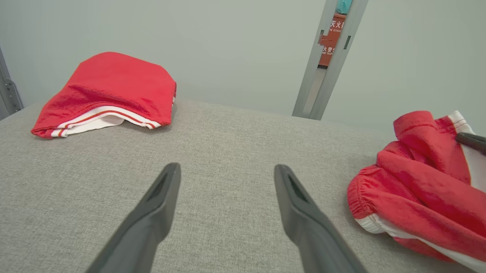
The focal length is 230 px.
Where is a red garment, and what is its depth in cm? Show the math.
Position in the image: (118, 89)
Opposite edges: (52, 97), (175, 86)
Size in the image = √((175 - 52)² + (97 - 86)²) = 123 px
Physical size ≈ 17.5 cm
Distance = focal length · physical size / size in the image = 230 · 17.5 / 123 = 32.7 cm
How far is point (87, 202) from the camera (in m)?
0.225
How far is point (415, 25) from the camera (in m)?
0.583
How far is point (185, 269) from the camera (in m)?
0.185
